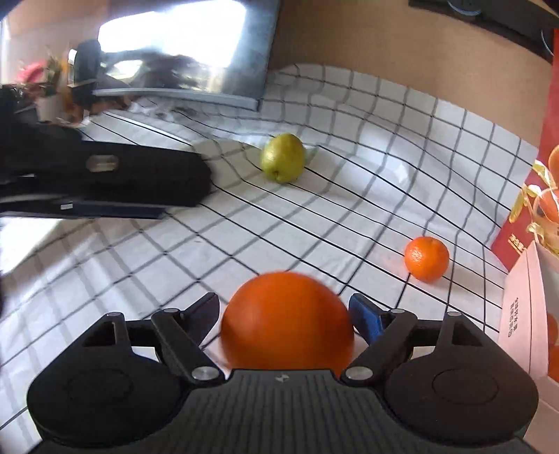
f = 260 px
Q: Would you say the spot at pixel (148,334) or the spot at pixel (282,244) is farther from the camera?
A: The spot at pixel (282,244)
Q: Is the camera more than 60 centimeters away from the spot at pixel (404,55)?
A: No
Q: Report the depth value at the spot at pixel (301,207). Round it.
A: 30 centimeters
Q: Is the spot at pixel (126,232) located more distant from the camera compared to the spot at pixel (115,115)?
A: No
